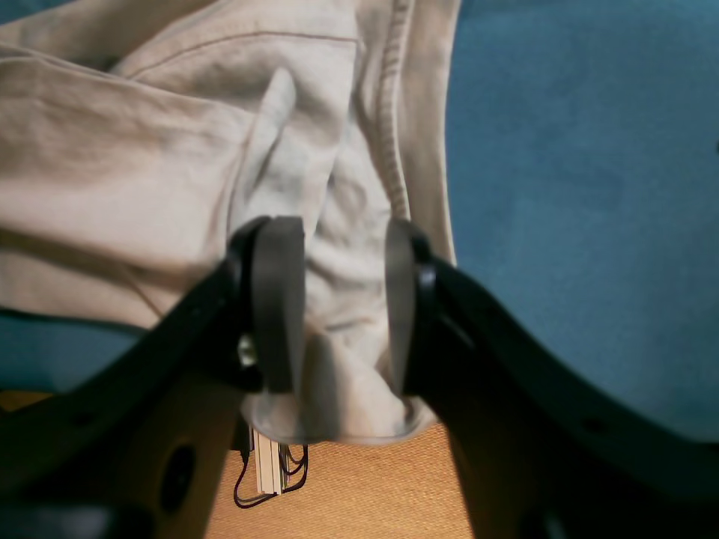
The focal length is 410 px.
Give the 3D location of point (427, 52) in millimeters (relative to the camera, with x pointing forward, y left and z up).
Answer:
(164, -27, 86)

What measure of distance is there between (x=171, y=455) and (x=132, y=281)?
15.5 cm

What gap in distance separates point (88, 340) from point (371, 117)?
0.188 meters

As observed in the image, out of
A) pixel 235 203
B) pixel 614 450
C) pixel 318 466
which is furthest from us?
pixel 318 466

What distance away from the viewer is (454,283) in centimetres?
8.7

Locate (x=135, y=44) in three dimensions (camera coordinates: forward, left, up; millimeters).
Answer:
(171, 96, 97)

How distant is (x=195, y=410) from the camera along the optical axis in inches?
2.82

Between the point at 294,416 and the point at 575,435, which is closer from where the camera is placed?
the point at 575,435

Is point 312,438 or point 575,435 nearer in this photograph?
point 575,435

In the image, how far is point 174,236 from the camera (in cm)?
17.0

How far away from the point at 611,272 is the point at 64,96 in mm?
232

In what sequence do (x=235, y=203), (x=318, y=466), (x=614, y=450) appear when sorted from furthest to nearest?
(x=318, y=466) → (x=235, y=203) → (x=614, y=450)

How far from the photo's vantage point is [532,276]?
172 mm

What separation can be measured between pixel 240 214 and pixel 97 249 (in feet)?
0.229

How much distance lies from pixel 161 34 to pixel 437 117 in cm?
12.2

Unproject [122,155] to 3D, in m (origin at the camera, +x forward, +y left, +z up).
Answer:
(0.175, 0.104, 0.050)

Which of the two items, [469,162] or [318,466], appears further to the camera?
[318,466]

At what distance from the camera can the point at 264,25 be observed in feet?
0.534

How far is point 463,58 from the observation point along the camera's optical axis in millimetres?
171

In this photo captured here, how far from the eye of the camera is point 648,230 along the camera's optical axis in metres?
0.164

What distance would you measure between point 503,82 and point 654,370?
5.10 inches

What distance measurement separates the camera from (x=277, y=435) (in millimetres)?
170

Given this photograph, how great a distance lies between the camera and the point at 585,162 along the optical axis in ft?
0.545
